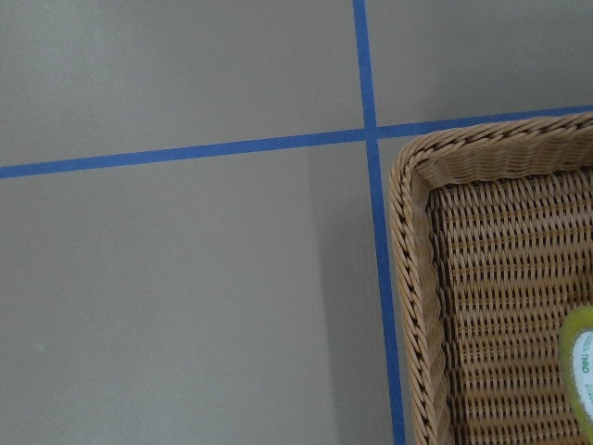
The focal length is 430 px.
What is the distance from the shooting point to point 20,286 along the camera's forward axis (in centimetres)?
38.0

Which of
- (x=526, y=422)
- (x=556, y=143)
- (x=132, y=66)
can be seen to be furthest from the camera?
(x=132, y=66)

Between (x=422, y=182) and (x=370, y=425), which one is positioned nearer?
(x=422, y=182)

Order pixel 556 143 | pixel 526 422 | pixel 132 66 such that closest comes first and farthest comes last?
pixel 556 143, pixel 526 422, pixel 132 66

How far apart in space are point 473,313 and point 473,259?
1.70 inches

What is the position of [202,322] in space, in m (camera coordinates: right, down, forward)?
(-0.081, 0.084, 0.370)

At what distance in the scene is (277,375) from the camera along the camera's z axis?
367 mm

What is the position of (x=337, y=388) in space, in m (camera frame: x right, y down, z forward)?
(0.035, 0.139, 0.363)

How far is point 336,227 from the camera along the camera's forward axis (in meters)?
0.363

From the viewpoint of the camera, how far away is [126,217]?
14.72 inches

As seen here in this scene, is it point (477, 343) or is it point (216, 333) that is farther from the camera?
point (216, 333)

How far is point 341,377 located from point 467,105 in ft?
0.821

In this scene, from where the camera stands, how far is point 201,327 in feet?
1.215

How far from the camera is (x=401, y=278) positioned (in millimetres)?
296

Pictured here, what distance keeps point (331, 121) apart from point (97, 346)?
0.281 meters

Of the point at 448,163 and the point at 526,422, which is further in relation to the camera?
the point at 526,422

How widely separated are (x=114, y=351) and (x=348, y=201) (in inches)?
9.51

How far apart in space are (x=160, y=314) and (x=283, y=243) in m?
0.124

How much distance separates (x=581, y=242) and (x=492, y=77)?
0.149 meters

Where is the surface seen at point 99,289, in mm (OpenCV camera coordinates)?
(-172, 57, 376)

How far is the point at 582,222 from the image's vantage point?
0.337 meters

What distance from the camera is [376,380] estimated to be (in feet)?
1.185

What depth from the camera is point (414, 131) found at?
358 mm
